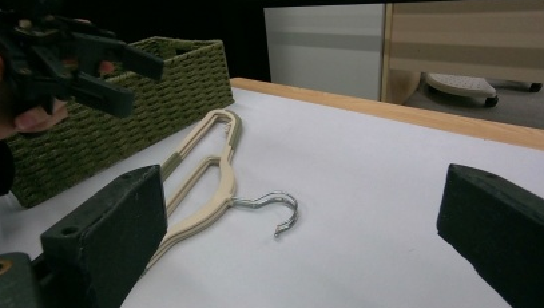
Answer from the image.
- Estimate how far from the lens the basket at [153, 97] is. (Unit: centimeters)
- Approximately 47cm.
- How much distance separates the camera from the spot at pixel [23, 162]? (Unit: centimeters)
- The camera is 37cm from the spot at pixel [23, 162].
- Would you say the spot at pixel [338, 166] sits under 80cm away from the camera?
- yes
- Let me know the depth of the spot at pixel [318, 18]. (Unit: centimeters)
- I'd estimate 156cm.
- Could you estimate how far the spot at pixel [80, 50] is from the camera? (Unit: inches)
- It's roughly 11in from the lens.
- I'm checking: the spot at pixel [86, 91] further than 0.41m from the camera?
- no
